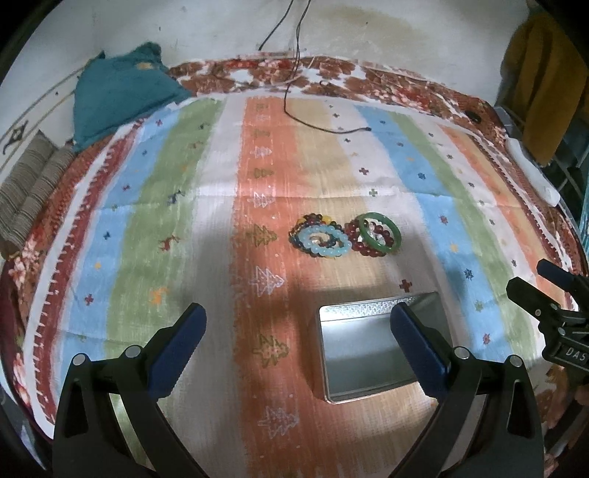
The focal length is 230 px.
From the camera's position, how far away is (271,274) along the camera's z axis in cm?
27.4

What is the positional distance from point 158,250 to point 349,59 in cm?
99.4

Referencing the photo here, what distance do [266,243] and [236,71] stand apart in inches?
29.07

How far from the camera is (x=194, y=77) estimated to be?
597mm

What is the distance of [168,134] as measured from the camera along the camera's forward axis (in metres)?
0.43

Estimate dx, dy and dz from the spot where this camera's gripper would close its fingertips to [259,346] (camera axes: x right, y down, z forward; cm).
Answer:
(-4.1, 7.6, 9.2)

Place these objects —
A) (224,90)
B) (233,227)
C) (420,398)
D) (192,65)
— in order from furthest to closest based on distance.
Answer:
(192,65), (224,90), (233,227), (420,398)

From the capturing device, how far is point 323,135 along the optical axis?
0.46m

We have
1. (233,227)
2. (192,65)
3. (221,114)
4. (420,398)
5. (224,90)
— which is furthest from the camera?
(192,65)

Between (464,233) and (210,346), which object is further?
(464,233)

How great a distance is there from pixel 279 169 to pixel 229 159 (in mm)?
98

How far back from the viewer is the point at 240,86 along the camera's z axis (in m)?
0.59

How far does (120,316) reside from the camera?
21.4 cm

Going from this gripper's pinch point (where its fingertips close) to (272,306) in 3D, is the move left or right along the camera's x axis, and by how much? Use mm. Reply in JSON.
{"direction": "left", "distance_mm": 29}

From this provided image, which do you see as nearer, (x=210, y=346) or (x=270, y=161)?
(x=210, y=346)

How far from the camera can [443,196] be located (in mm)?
398

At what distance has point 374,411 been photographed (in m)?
0.19

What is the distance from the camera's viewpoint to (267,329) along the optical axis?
0.24 m

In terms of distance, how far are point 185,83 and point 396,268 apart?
0.84 meters

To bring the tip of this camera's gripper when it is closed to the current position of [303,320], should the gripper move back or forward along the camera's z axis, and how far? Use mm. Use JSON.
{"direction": "forward", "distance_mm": 119}

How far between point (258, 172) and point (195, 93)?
0.48m

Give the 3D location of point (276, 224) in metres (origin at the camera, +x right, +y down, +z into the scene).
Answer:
(-0.031, -0.026, 0.319)

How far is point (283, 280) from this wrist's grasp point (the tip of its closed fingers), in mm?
143

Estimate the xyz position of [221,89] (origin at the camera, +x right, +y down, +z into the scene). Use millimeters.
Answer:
(-250, -500, 582)

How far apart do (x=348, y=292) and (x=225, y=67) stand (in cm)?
89.1

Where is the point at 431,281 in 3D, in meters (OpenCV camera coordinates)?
(0.197, 0.057, 0.290)

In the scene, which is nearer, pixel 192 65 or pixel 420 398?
pixel 420 398
